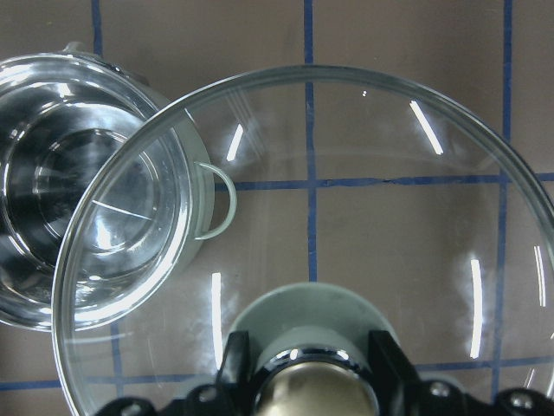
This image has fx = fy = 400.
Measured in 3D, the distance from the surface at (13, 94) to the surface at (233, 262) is 28.0 cm.
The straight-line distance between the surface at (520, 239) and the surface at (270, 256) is 31.2 cm.
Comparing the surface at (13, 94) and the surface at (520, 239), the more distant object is the surface at (520, 239).
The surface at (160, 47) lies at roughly 46.1 cm from the camera.
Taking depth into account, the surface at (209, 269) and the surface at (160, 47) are 26.6 cm apart.
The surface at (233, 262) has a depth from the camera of 48.8 cm.
